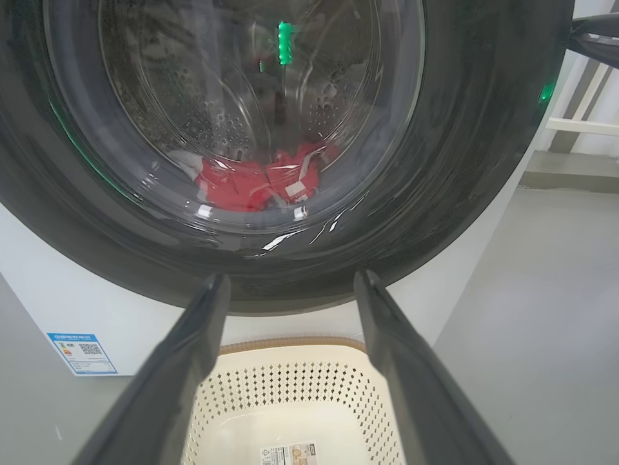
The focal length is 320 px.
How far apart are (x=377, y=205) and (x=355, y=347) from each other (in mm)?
221

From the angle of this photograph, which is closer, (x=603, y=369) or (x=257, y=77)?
(x=257, y=77)

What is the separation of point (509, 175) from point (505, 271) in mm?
629

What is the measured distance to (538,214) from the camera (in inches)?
40.05

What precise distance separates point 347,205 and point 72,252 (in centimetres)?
27.9

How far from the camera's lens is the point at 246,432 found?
465mm

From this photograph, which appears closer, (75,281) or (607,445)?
(75,281)

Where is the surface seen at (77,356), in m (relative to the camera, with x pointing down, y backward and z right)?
(0.185, -0.450, -0.343)

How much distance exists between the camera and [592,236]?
3.081 ft

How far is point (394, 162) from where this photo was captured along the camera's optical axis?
29.7 centimetres

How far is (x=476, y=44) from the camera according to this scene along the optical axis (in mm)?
221

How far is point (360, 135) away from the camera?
0.330m

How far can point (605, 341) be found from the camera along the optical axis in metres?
0.640

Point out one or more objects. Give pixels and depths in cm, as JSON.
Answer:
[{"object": "red clothes", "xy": [257, 184], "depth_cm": 37.3}, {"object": "door", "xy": [471, 161], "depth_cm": 27.2}]

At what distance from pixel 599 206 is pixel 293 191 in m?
1.254

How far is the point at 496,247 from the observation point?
0.859m

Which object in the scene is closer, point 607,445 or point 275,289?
point 275,289

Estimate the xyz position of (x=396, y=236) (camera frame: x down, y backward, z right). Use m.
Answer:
(0.004, -0.318, 0.087)
